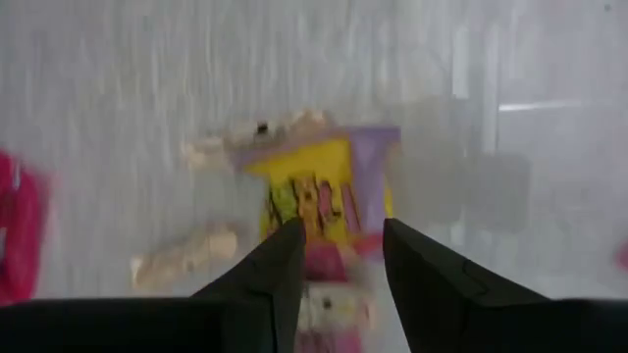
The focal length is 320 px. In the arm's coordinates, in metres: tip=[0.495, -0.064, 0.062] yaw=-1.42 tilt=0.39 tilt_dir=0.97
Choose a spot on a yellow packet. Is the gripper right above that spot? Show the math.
Yellow packet: pixel (314, 197)
Spot straight below the gripper: (364, 209)
Offset right in the image: about -0.024 m
Offset up in the image: about 0.005 m
Image right, in the arm's axes = (cos(yaw), sin(yaw)) = (cos(-1.42), sin(-1.42)) = (0.150, -0.989)
Image up, in the arm's axes = (-sin(yaw), cos(yaw)) = (0.989, 0.150)
Move = offset right * image right + offset up * image up = -0.024 * (0.150, -0.989) + 0.005 * (0.989, 0.150) = (0.001, 0.024) m
New position = tip + move = (0.495, -0.064) + (0.001, 0.024) = (0.496, -0.040) m
Distance to move = sqrt(0.001^2 + 0.024^2) = 0.024 m
Lined up (within 0.02 m)? 0.024 >= 0.02, so no
